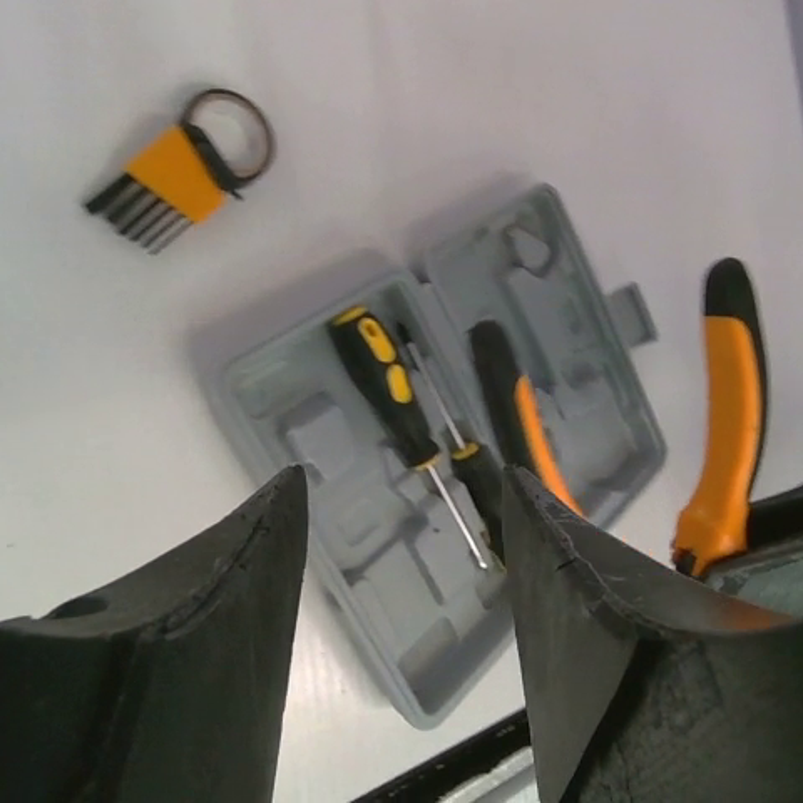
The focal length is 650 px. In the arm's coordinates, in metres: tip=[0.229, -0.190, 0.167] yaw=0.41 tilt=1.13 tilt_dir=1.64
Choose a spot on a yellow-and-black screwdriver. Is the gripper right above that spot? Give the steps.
Yellow-and-black screwdriver: pixel (365, 347)
Spot straight below the gripper: (192, 489)
Error right in the picture ≈ 0.068 m
Error up in the picture ≈ 0.065 m
Picture right, in the arm's axes = (cos(yaw), sin(yaw)) = (cos(0.41), sin(0.41)) = (0.917, 0.399)
Picture up, in the arm's axes = (-sin(yaw), cos(yaw)) = (-0.399, 0.917)
Move = error right × picture right + error up × picture up = 0.068 × (0.917, 0.399) + 0.065 × (-0.399, 0.917) = (0.036, 0.087) m
New position = tip + move = (0.229, -0.190) + (0.036, 0.087) = (0.265, -0.103) m
Length of the move = √(0.036² + 0.087²) = 0.094 m
Lined up (within 0.02 m)? 0.094 ≥ 0.02, so no
